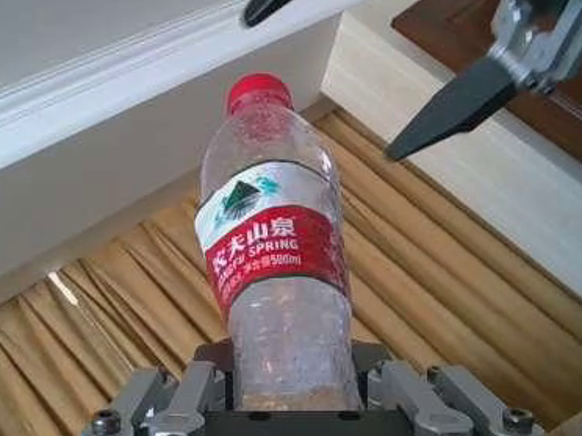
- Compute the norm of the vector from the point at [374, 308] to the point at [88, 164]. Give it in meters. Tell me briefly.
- Roughly 1.35 m.
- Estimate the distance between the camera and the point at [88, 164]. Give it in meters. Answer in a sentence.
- I'd estimate 2.03 m.
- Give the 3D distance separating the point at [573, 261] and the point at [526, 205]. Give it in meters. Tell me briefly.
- About 0.27 m, straight-line.
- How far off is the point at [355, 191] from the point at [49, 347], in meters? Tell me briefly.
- About 1.59 m, straight-line.
